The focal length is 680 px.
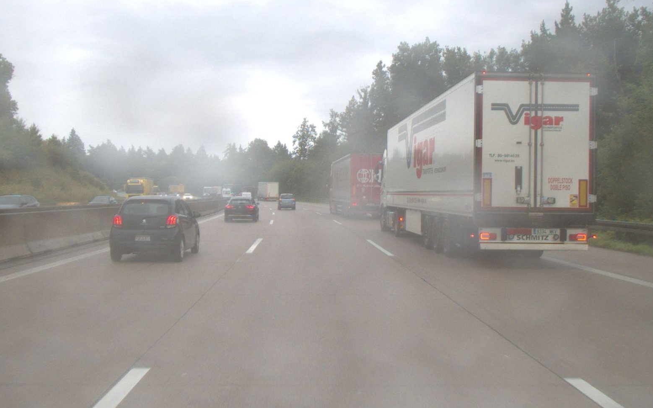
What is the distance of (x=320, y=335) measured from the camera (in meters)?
7.50

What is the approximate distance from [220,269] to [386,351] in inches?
302

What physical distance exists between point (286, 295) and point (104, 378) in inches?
193

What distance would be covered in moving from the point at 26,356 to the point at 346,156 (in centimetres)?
3536

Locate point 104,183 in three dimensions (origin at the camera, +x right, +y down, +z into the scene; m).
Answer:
(-4.41, -0.39, 13.48)

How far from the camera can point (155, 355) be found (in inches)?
257

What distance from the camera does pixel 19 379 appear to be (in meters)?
5.65

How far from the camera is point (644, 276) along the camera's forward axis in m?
13.2

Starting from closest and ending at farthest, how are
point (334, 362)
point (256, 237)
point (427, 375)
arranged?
1. point (427, 375)
2. point (334, 362)
3. point (256, 237)

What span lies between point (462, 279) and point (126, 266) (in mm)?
6723

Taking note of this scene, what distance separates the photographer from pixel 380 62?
4076 centimetres

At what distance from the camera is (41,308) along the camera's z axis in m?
9.20

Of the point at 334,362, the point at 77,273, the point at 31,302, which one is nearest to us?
the point at 334,362

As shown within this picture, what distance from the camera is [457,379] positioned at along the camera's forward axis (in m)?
5.86

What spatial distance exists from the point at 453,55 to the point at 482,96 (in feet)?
3.19

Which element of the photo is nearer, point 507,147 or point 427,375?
point 427,375

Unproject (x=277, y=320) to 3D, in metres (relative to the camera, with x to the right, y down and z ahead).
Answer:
(-0.60, 1.37, 8.43)

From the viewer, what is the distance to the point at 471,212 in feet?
46.5

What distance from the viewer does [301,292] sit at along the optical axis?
1077 cm

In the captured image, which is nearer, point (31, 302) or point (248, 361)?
point (248, 361)

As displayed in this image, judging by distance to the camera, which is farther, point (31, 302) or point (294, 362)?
point (31, 302)

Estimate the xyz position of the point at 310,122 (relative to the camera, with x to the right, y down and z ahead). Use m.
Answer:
(-0.98, -4.70, 41.05)

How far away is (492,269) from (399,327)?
233 inches
